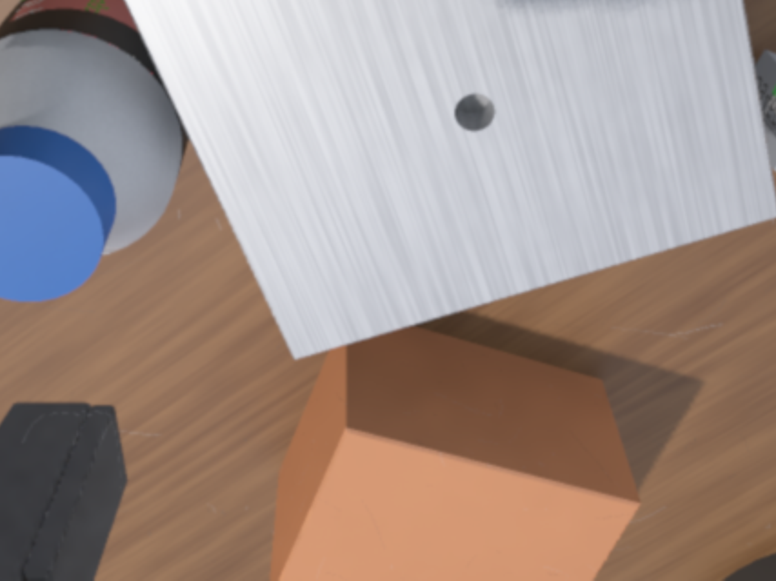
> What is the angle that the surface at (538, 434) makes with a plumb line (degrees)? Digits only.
0
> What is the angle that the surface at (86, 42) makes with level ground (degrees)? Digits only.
89
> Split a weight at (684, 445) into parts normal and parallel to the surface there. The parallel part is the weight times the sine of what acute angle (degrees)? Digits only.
0
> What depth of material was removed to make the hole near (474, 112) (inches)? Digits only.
0.4
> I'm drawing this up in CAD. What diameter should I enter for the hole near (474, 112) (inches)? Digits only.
0.3
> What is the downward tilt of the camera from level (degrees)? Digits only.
58
